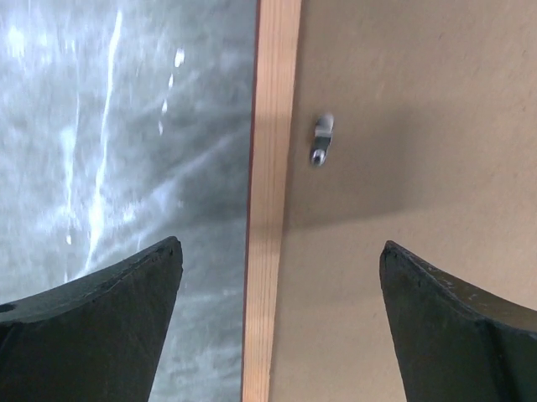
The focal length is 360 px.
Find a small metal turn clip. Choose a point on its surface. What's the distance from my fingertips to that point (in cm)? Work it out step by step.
Where the fingertips would meet: at (280, 245), depth ≈ 14.9 cm
Small metal turn clip: at (324, 125), depth ≈ 15.8 cm
Forward = object depth - fingertip depth = 15.8 - 14.9 = 0.9 cm
Right of the fingertips ≈ 1.9 cm
Down from the fingertips ≈ -5.2 cm
Straight-line distance = √(forward² + right² + down²) = √(0.9² + 1.9² + (-5.2)²) = 5.6 cm
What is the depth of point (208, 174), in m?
0.16
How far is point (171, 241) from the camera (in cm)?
13.9
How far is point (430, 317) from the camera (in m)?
0.09
